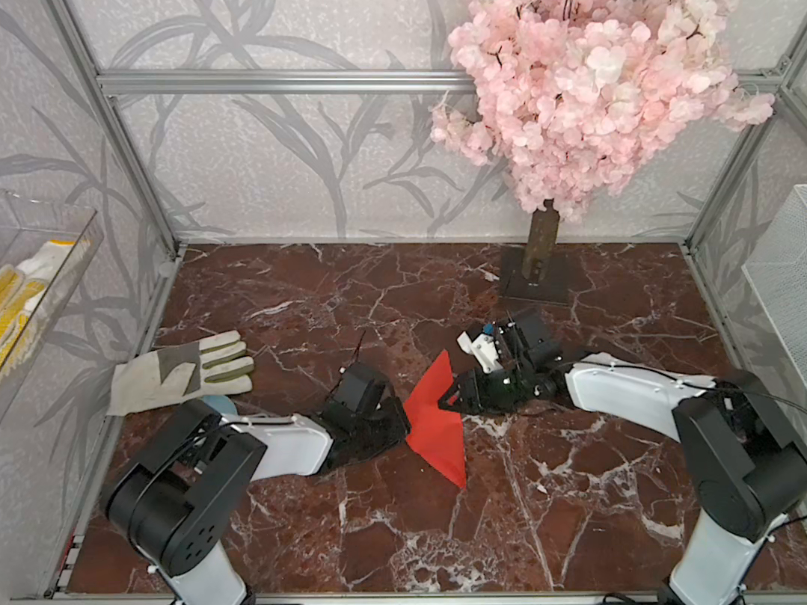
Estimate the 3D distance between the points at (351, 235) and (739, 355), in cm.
84.8
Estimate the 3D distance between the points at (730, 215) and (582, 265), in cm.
32.3
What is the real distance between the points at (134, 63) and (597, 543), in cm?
109.5
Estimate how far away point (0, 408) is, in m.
0.616
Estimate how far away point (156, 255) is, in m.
1.235
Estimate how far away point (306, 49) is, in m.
0.940
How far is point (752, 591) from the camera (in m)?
0.793
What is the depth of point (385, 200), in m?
1.191
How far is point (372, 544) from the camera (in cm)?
83.2
